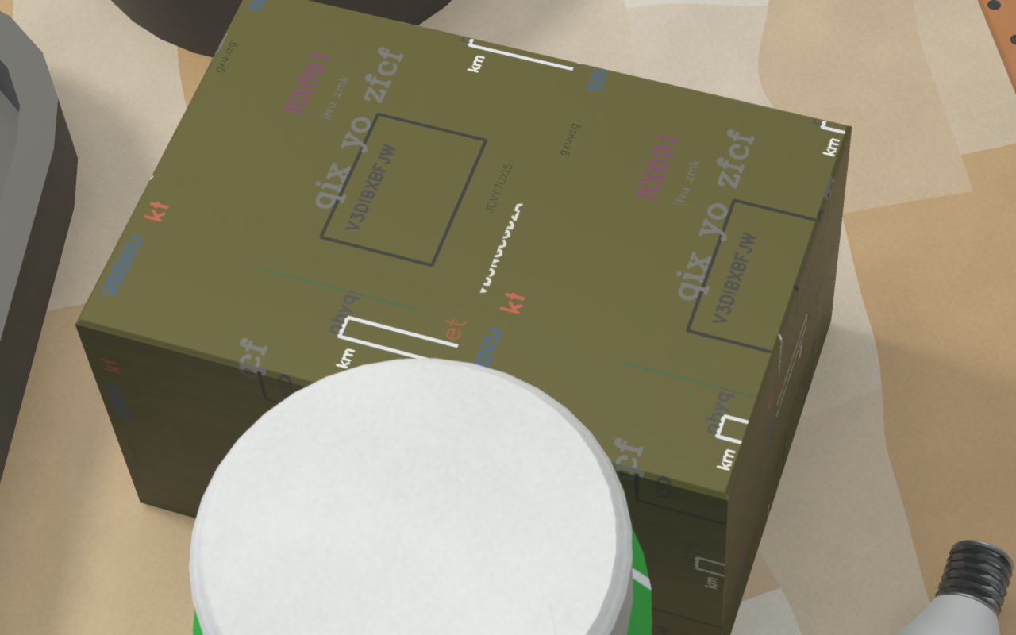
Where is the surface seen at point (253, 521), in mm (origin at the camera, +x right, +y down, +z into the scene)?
(-32, 26, 308)

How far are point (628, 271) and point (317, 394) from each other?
106 millimetres

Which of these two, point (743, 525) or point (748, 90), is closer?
point (743, 525)

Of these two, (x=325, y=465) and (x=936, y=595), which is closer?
(x=325, y=465)

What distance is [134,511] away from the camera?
18.31 inches

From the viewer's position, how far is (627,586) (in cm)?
30.3

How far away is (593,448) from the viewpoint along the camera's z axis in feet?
1.02

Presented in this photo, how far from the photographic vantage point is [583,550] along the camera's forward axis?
30.4 cm

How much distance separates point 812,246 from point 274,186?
0.310 ft

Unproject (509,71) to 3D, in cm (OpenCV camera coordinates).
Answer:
(0.0, -4.4, 43.8)

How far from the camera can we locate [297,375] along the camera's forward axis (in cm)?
40.4

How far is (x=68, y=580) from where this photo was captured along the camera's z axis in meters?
0.46

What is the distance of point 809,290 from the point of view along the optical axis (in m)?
0.43

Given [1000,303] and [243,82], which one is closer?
[243,82]

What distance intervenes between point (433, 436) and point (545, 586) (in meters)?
0.03

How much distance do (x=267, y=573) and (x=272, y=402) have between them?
110 millimetres

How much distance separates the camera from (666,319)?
40.6 centimetres
